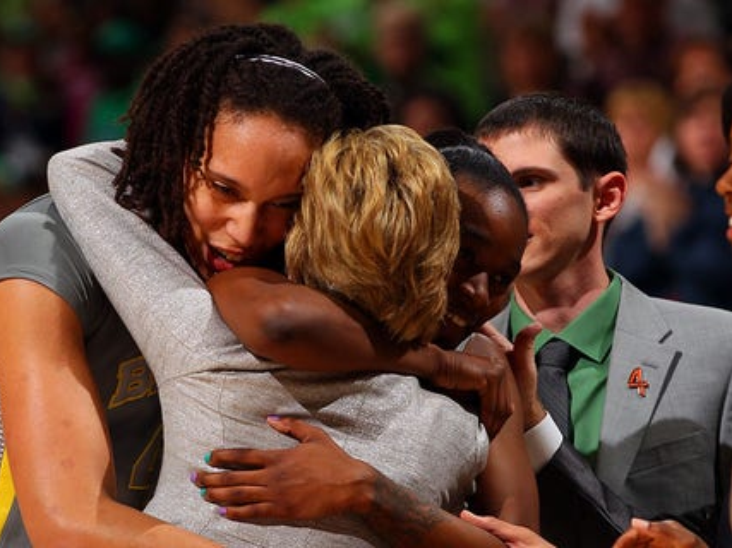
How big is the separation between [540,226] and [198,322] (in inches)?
89.1

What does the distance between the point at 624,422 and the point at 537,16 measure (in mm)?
8428

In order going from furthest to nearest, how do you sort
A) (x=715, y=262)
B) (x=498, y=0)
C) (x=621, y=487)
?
(x=498, y=0) → (x=715, y=262) → (x=621, y=487)

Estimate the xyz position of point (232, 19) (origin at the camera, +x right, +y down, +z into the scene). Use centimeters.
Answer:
(-67, -127, 1651)

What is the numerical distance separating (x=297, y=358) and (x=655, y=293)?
25.3 ft

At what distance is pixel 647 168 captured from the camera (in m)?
13.1

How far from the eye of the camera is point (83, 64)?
1829 cm

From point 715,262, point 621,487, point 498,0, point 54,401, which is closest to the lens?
point 54,401

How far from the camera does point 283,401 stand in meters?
5.01

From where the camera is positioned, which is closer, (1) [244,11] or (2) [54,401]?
(2) [54,401]

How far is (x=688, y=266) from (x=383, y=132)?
7122 millimetres

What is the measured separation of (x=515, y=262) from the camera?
5.54m

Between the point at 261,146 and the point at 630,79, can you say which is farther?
the point at 630,79

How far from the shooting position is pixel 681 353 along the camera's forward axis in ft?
23.2

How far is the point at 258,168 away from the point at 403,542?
25.8 inches

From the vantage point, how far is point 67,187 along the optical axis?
5529mm

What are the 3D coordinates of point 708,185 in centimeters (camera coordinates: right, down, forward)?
(129, -33, 1244)

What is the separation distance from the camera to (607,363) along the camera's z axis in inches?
280

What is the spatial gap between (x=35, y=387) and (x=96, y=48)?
13143 millimetres

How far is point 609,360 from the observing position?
7093 mm

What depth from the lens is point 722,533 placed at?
6780 millimetres

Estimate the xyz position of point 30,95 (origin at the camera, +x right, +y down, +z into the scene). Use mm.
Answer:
(-1869, -996, 18399)

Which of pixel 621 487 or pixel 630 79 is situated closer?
pixel 621 487
